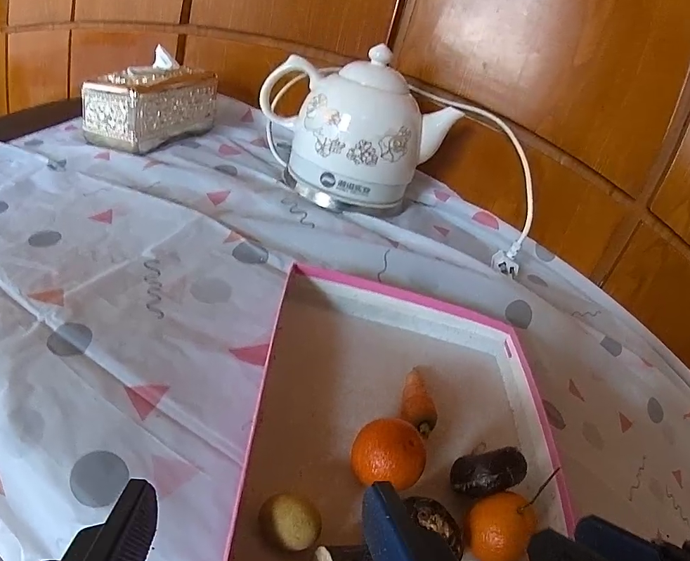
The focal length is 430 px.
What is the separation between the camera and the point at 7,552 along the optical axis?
0.137 meters

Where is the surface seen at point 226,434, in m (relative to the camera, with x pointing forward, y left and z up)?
(0.211, 0.062, -0.081)

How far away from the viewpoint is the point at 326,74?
0.578 metres

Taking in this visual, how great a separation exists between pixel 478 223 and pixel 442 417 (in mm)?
353

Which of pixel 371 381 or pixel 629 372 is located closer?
pixel 371 381

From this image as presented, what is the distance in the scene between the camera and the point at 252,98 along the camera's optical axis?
67.8cm

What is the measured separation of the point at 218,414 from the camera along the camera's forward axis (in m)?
0.220

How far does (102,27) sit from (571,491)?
107.3 cm

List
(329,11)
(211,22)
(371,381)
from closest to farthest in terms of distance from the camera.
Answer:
1. (371,381)
2. (329,11)
3. (211,22)

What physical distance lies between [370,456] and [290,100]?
0.578 m

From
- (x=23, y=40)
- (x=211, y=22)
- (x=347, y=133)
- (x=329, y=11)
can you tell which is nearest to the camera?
(x=347, y=133)

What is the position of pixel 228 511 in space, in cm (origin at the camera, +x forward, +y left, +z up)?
(17.6, 5.2, -10.7)

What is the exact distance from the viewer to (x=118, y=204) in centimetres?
38.2

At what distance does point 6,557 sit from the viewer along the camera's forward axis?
13.6cm

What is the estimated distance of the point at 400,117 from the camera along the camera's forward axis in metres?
0.455

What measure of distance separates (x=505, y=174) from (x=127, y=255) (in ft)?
1.559

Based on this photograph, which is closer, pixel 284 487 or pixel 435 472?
pixel 284 487

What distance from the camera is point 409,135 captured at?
0.466 m

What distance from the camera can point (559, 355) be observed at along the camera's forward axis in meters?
0.394

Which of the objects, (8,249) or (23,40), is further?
(23,40)

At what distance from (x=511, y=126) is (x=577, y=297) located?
235 millimetres

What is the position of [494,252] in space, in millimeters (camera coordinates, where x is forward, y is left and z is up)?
(539, -194, 43)

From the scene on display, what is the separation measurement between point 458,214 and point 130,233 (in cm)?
40.7
